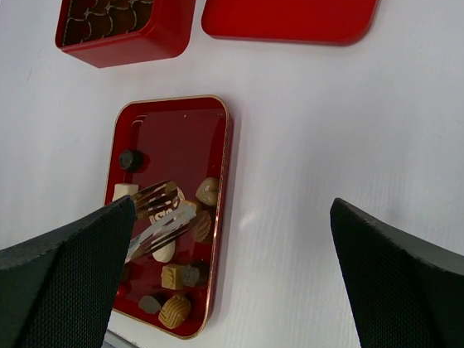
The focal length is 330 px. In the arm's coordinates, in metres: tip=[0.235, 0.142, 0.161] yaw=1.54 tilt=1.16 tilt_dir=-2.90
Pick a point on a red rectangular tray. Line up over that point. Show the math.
Red rectangular tray: at (163, 38)
Where the gripper would land: (325, 218)
Error right in the image ≈ -0.157 m
Error up in the image ≈ 0.196 m
Image right, in the arm's axes = (cos(yaw), sin(yaw)) = (cos(1.54), sin(1.54)) = (0.031, 1.000)
Image up, in the arm's axes = (-sin(yaw), cos(yaw)) = (-1.000, 0.031)
Move = error right × image right + error up × image up = -0.157 × (0.031, 1.000) + 0.196 × (-1.000, 0.031) = (-0.201, -0.151) m
Target = tip + move = (0.235, 0.142) + (-0.201, -0.151) = (0.034, -0.009) m
Distance to move = √((-0.201)² + (-0.151)²) = 0.251 m
Lined up to begin with (within 0.02 m)? 0.251 ≥ 0.02, so no
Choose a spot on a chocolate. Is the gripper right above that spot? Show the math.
Chocolate: at (195, 274)
Where the gripper would land: (325, 218)
Error right in the image ≈ -0.123 m
Error up in the image ≈ -0.052 m
Image right, in the arm's axes = (cos(yaw), sin(yaw)) = (cos(1.54), sin(1.54)) = (0.031, 1.000)
Image up, in the arm's axes = (-sin(yaw), cos(yaw)) = (-1.000, 0.031)
Move = error right × image right + error up × image up = -0.123 × (0.031, 1.000) + (-0.052) × (-1.000, 0.031) = (0.048, -0.125) m
Target = tip + move = (0.235, 0.142) + (0.048, -0.125) = (0.283, 0.017) m
Distance to move = √(0.048² + (-0.125)²) = 0.134 m
Lined up (within 0.02 m)? 0.134 ≥ 0.02, so no
